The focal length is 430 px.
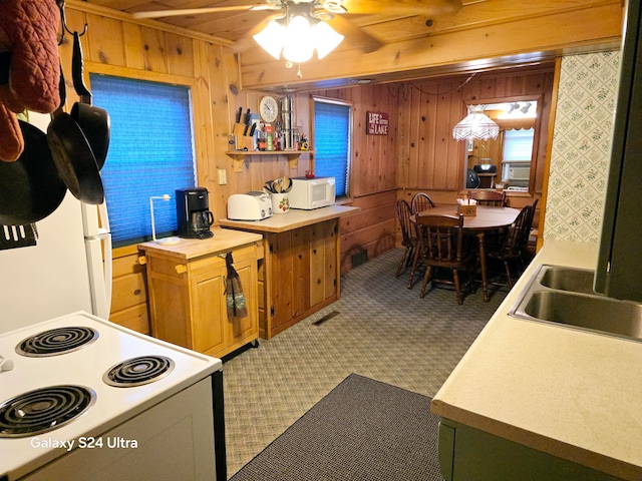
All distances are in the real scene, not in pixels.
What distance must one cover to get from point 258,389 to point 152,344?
1388 mm

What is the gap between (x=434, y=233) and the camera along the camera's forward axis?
4.60m

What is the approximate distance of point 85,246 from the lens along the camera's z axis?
1743 millimetres

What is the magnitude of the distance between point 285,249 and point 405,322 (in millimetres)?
1274

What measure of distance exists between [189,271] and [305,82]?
1.68 meters

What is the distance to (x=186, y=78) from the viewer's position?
3.08 m

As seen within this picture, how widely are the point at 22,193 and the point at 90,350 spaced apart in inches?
23.3

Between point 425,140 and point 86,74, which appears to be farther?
point 425,140

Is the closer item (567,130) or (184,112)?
(567,130)

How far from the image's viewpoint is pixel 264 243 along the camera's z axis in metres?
3.27

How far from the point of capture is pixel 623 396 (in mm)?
1055

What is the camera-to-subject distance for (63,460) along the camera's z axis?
952mm

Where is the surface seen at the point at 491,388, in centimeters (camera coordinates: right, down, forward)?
(44, 38, 109)

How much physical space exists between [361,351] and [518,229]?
2.31 meters

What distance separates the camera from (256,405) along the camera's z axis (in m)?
2.54

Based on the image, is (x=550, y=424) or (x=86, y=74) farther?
(x=86, y=74)

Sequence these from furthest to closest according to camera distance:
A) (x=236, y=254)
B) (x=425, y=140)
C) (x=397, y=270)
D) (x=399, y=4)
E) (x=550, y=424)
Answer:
(x=425, y=140) > (x=397, y=270) > (x=236, y=254) > (x=399, y=4) > (x=550, y=424)

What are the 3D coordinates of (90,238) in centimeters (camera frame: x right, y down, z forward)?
(-95, -1, 175)

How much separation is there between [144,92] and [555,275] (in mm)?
2715

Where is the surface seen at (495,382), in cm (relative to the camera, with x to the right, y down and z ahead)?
(46, 37, 112)

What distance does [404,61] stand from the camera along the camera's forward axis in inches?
106

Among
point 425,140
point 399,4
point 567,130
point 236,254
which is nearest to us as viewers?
point 399,4

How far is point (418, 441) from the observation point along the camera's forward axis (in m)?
2.23
